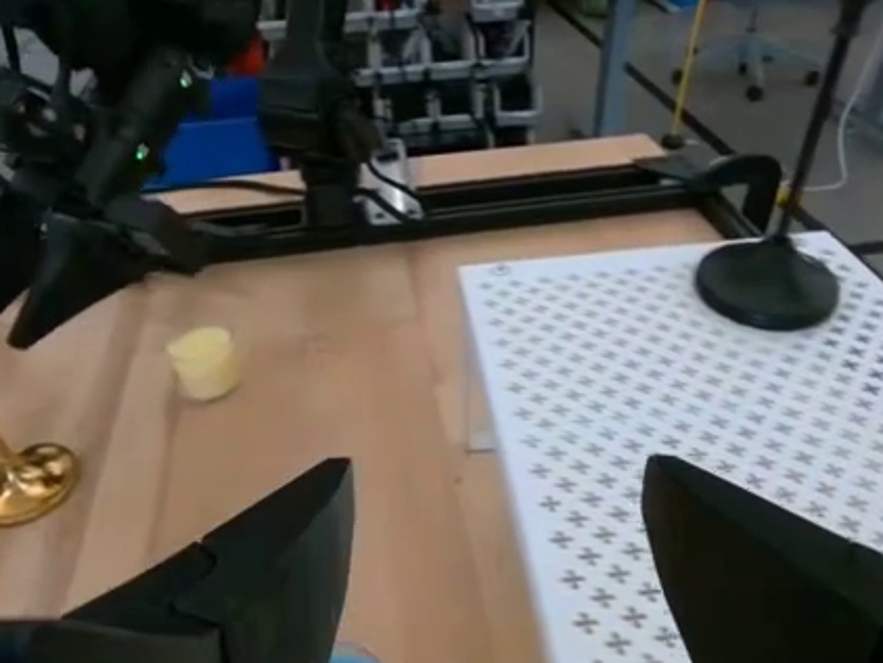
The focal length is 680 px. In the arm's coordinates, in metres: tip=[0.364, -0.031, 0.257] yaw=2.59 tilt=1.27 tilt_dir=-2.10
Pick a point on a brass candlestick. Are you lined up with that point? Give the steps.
Brass candlestick: pixel (21, 488)
Spot straight below the gripper: below the image
Offset right in the image: about -0.294 m
Offset up in the image: about 0.223 m
Image right, in the arm's axes = (cos(yaw), sin(yaw)) = (cos(2.59), sin(2.59)) = (-0.852, 0.524)
Image up, in the arm's axes = (-sin(yaw), cos(yaw)) = (-0.524, -0.852)
Move = offset right * image right + offset up * image up = -0.294 * (-0.852, 0.524) + 0.223 * (-0.524, -0.852) = (0.134, -0.344) m
Target = tip + move = (0.364, -0.031) + (0.134, -0.344) = (0.498, -0.375) m
Length of the move = sqrt(0.134^2 + (-0.344)^2) = 0.369 m
Lined up (within 0.02 m)? 0.369 >= 0.02, so no
